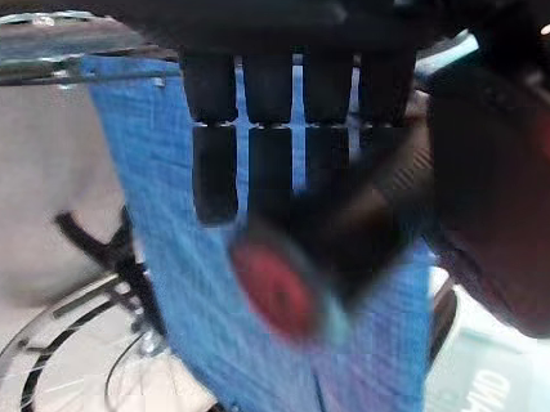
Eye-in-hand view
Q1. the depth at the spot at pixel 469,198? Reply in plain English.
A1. Close to 0.071m.

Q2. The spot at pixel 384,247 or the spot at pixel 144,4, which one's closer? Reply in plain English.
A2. Going with the spot at pixel 144,4.

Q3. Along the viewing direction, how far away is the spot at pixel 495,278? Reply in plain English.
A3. Somewhere near 0.075m.

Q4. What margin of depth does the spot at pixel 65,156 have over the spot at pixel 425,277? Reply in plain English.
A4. The spot at pixel 65,156 is farther by 0.544m.

